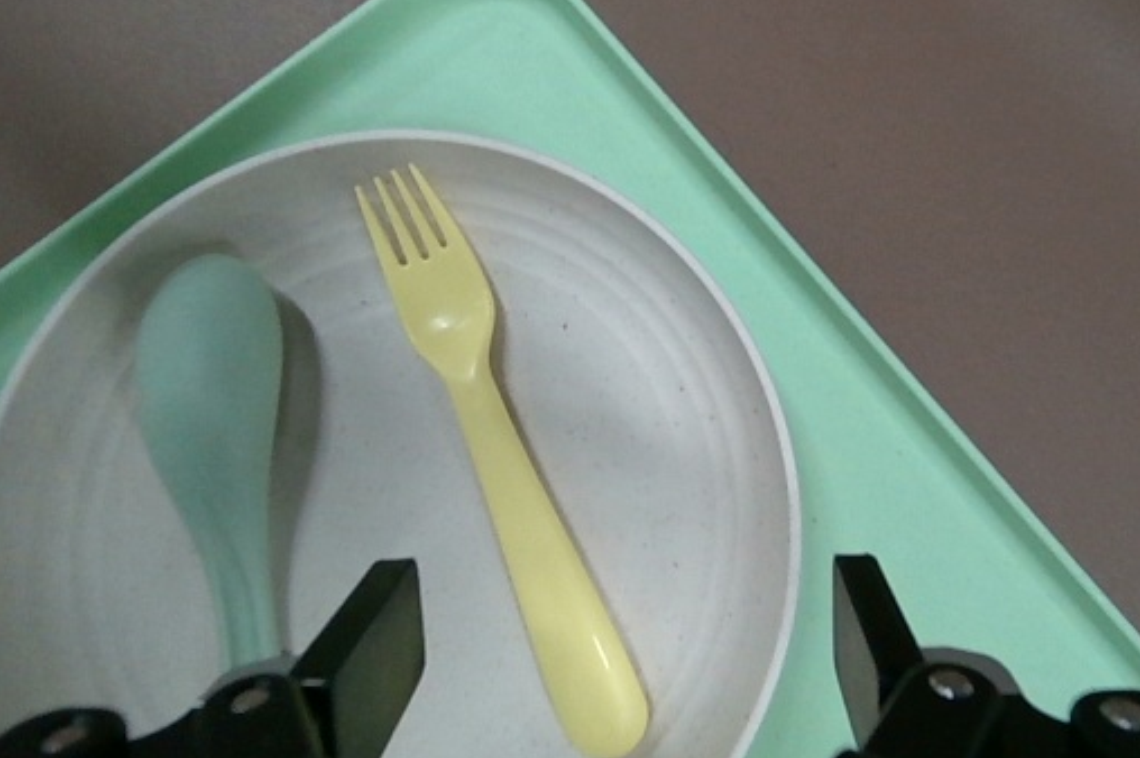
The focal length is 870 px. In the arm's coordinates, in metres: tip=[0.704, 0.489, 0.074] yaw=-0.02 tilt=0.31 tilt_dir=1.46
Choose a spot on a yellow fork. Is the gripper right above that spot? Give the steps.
Yellow fork: pixel (434, 272)
Spot straight below the gripper: (635, 551)
Offset right in the picture ~ -0.053 m
Offset up in the picture ~ 0.074 m
Picture right, in the arm's axes = (cos(yaw), sin(yaw)) = (cos(-0.02), sin(-0.02)) = (1.000, -0.020)
Picture up, in the arm's axes = (-sin(yaw), cos(yaw)) = (0.020, 1.000)
Move = offset right * picture right + offset up * picture up = -0.053 * (1.000, -0.020) + 0.074 * (0.020, 1.000) = (-0.052, 0.075) m
Target = tip + move = (0.704, 0.489) + (-0.052, 0.075) = (0.652, 0.564) m
Length of the move = sqrt((-0.052)**2 + 0.075**2) = 0.091 m
Lined up (within 0.02 m)? 0.091 >= 0.02, so no
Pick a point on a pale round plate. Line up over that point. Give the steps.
Pale round plate: pixel (631, 373)
Spot straight below the gripper: (635, 551)
Offset right in the picture ~ -0.001 m
Offset up in the picture ~ 0.048 m
Picture right, in the arm's axes = (cos(yaw), sin(yaw)) = (cos(-0.02), sin(-0.02)) = (1.000, -0.020)
Picture up, in the arm's axes = (-sin(yaw), cos(yaw)) = (0.020, 1.000)
Move = offset right * picture right + offset up * picture up = -0.001 * (1.000, -0.020) + 0.048 * (0.020, 1.000) = (0.000, 0.048) m
Target = tip + move = (0.704, 0.489) + (0.000, 0.048) = (0.704, 0.537) m
Length of the move = sqrt(0.000**2 + 0.048**2) = 0.048 m
Lined up before the move (within 0.02 m)? 0.048 >= 0.02, so no
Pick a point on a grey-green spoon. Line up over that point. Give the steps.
Grey-green spoon: pixel (209, 339)
Spot straight below the gripper: (635, 551)
Offset right in the picture ~ -0.104 m
Offset up in the picture ~ 0.055 m
Picture right, in the arm's axes = (cos(yaw), sin(yaw)) = (cos(-0.02), sin(-0.02)) = (1.000, -0.020)
Picture up, in the arm's axes = (-sin(yaw), cos(yaw)) = (0.020, 1.000)
Move = offset right * picture right + offset up * picture up = -0.104 * (1.000, -0.020) + 0.055 * (0.020, 1.000) = (-0.103, 0.057) m
Target = tip + move = (0.704, 0.489) + (-0.103, 0.057) = (0.601, 0.546) m
Length of the move = sqrt((-0.103)**2 + 0.057**2) = 0.118 m
Lined up before the move (within 0.02 m)? 0.118 >= 0.02, so no
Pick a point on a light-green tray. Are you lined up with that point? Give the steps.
Light-green tray: pixel (483, 48)
Spot straight below the gripper: (635, 551)
Offset right in the picture ~ -0.044 m
Offset up in the picture ~ 0.144 m
Picture right, in the arm's axes = (cos(yaw), sin(yaw)) = (cos(-0.02), sin(-0.02)) = (1.000, -0.020)
Picture up, in the arm's axes = (-sin(yaw), cos(yaw)) = (0.020, 1.000)
Move = offset right * picture right + offset up * picture up = -0.044 * (1.000, -0.020) + 0.144 * (0.020, 1.000) = (-0.041, 0.145) m
Target = tip + move = (0.704, 0.489) + (-0.041, 0.145) = (0.663, 0.634) m
Length of the move = sqrt((-0.041)**2 + 0.145**2) = 0.151 m
Lined up (within 0.02 m)? 0.151 >= 0.02, so no
